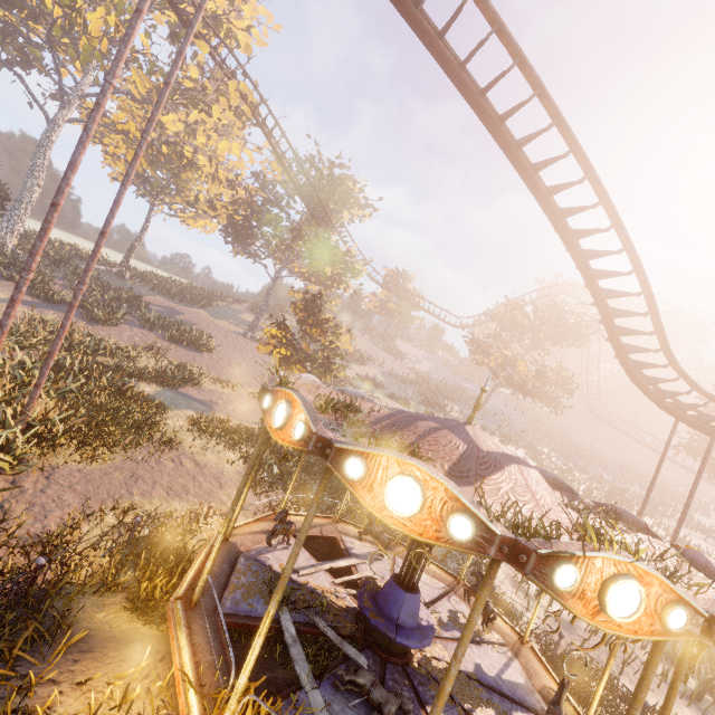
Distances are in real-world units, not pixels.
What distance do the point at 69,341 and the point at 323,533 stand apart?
15.0 m

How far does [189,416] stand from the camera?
14.2m

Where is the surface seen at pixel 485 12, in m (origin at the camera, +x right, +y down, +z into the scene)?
(3.11, -8.38, 8.69)

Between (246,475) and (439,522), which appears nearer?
(439,522)

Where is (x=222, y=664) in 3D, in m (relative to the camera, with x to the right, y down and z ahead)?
(-1.88, 4.27, 4.98)

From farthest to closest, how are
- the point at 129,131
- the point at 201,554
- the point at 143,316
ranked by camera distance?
the point at 129,131 → the point at 143,316 → the point at 201,554

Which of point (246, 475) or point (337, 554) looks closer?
point (246, 475)

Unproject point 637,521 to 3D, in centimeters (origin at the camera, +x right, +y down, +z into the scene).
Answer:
(553, 323, 706)

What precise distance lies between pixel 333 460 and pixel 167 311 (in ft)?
113

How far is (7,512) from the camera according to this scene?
6719 mm

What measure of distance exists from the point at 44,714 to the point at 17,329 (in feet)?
49.4

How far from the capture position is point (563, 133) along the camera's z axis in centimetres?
988

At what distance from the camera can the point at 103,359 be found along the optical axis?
16.5m

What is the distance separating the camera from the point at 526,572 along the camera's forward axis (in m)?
3.06

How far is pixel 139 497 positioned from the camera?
8938 millimetres

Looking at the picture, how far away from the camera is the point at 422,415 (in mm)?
6977

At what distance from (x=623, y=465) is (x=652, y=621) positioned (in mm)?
63394

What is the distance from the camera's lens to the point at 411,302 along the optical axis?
52.3 m

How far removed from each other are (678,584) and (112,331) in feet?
86.2

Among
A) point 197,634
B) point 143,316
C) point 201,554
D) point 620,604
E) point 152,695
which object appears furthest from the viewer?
point 143,316

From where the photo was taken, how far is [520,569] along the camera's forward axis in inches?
122

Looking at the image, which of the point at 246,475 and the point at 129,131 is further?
the point at 129,131

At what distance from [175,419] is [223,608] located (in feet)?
30.1
